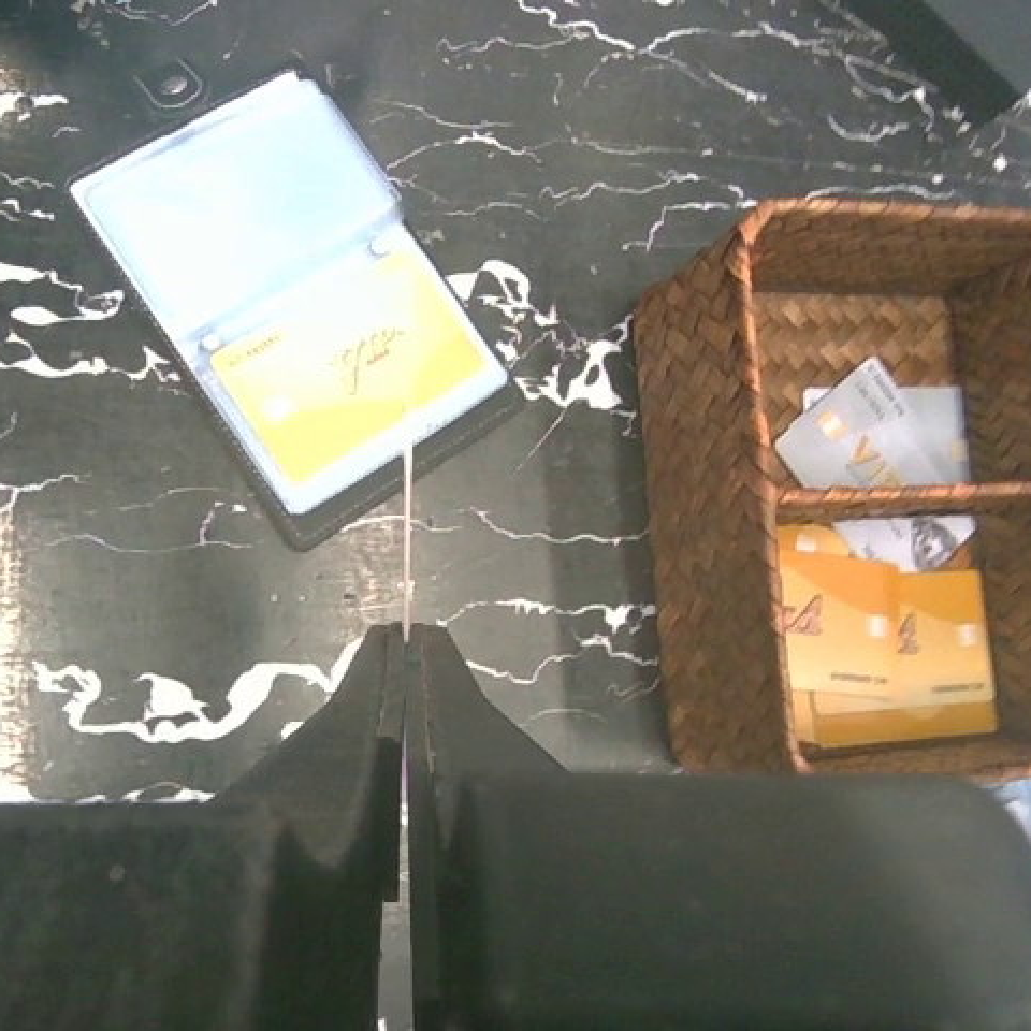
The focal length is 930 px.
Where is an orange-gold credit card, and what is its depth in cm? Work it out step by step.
Pixel: (346, 366)
Edge pixels: (250, 423), (454, 299)
Apparent size = √((454 - 250)² + (423 - 299)²) = 239 px
Actual size ≈ 8.9 cm
Distance = focal length · actual size / apparent size = 930 · 8.9 / 239 = 34.6 cm
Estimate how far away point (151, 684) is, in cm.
31.6
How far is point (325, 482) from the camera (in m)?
0.325
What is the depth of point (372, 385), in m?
0.333
